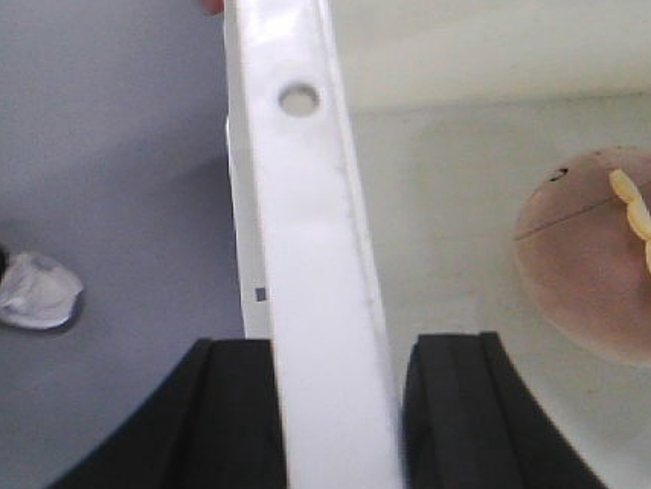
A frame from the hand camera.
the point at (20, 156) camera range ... 126 centimeters
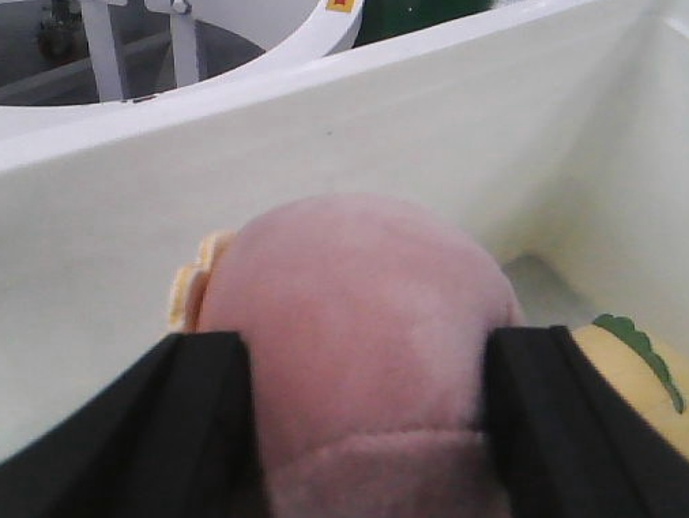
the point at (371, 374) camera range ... 10 centimeters
